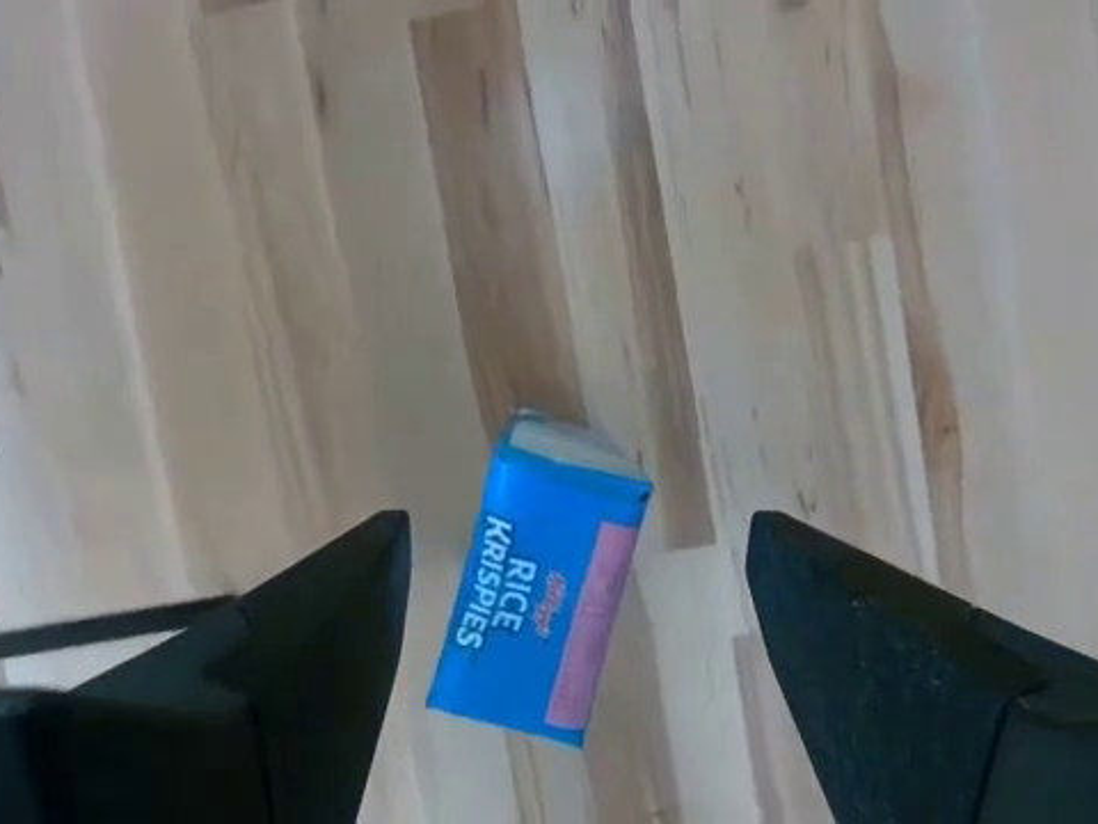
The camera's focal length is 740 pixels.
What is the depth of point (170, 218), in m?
0.305
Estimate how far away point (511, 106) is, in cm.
29.8
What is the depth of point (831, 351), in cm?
30.0
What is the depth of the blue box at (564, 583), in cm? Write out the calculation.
Actual size ~ 3.9 cm
Edges: (467, 557), (620, 598)
Apparent size = sqrt((620 - 467)**2 + (598 - 557)**2) = 158 px
Depth = focal length * actual size / apparent size = 740 * 3.9 / 158 = 18.3 cm
